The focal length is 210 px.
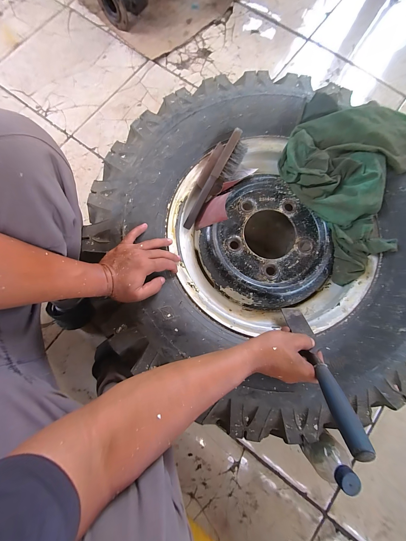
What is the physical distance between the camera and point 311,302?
0.466 meters

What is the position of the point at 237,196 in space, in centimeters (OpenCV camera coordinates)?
(7.9, -16.9, 48.0)

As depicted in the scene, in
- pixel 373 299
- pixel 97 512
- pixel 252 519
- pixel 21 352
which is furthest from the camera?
pixel 252 519

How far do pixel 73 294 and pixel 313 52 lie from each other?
1105mm

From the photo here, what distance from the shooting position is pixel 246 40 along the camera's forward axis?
751mm

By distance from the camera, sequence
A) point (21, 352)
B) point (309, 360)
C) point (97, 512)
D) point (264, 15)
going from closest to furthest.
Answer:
point (97, 512) → point (21, 352) → point (309, 360) → point (264, 15)

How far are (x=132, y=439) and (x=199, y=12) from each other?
50.83 inches

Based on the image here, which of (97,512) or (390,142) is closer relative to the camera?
(97,512)

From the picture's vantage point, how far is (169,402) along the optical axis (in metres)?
0.240

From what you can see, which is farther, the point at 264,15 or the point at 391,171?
the point at 264,15

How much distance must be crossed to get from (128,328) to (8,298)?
19.2 cm

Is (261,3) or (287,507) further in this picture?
(261,3)

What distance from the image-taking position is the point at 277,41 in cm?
76.6

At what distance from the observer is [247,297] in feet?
1.455

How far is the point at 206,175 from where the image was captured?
464 millimetres

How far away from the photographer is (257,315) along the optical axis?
0.458 m

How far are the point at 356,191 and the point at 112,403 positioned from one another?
531 mm

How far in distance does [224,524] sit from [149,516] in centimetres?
50.1

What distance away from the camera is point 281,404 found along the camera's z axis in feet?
1.184

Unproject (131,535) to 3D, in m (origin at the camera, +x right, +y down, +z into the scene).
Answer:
(-0.062, 0.229, 0.182)

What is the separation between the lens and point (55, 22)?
782 mm

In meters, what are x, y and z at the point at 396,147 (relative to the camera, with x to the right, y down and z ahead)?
(0.395, -0.252, 0.428)

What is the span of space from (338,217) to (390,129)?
210 millimetres
